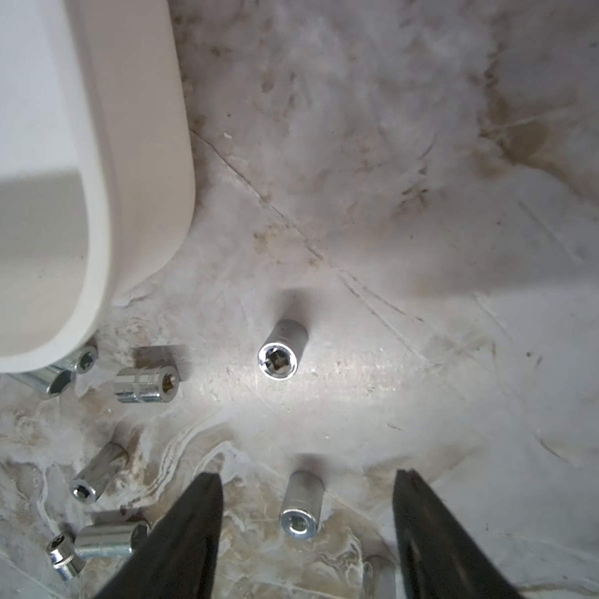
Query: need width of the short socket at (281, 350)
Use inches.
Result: 0.6 inches
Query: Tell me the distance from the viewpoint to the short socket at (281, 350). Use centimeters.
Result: 13.5 centimeters
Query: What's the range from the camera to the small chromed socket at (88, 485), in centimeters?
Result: 17.7 centimeters
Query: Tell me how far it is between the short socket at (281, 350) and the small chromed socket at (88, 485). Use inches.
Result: 5.3 inches
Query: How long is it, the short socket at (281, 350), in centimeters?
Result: 2.4 centimeters
